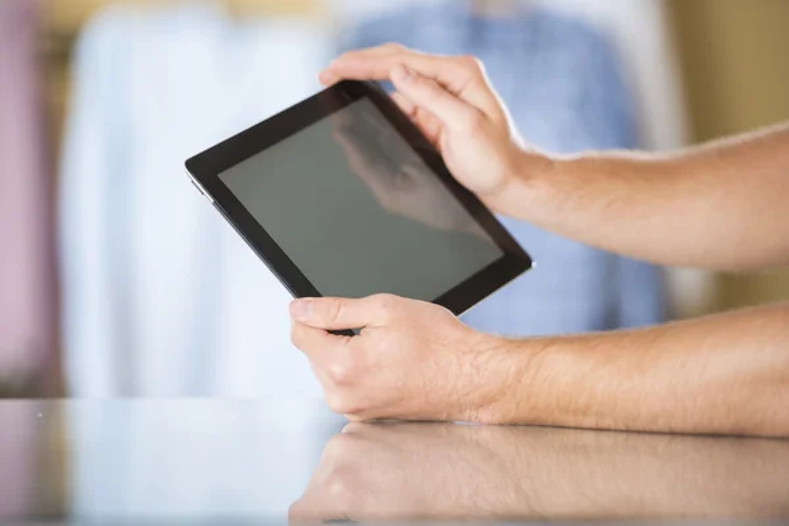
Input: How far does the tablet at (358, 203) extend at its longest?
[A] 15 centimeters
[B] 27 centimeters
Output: [B]
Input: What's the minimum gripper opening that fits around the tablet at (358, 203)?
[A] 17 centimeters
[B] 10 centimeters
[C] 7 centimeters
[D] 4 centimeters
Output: [A]
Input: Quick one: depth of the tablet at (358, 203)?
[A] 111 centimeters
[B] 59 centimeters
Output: [A]
